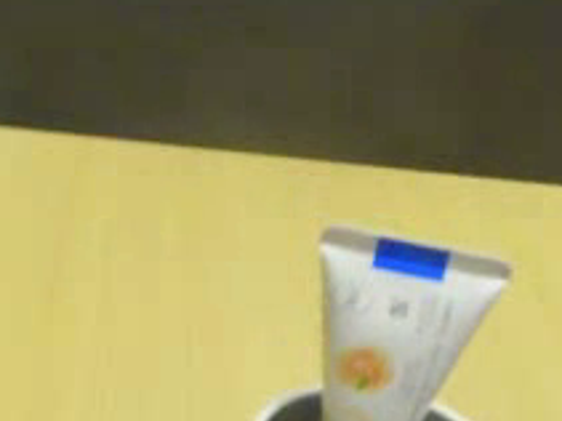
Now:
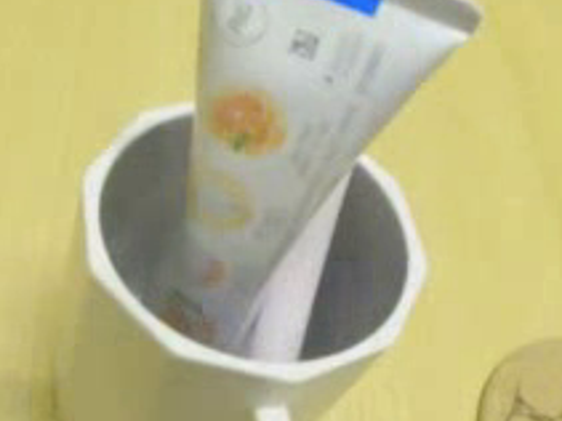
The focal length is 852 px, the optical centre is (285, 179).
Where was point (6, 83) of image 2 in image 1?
[127, 382]
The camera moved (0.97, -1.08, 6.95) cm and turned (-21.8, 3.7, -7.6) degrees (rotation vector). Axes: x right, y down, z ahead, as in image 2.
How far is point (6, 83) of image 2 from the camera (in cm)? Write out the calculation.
In image 1: (127, 382)
Lens distortion: too large to triangulate
Depth ~ 36.5 cm
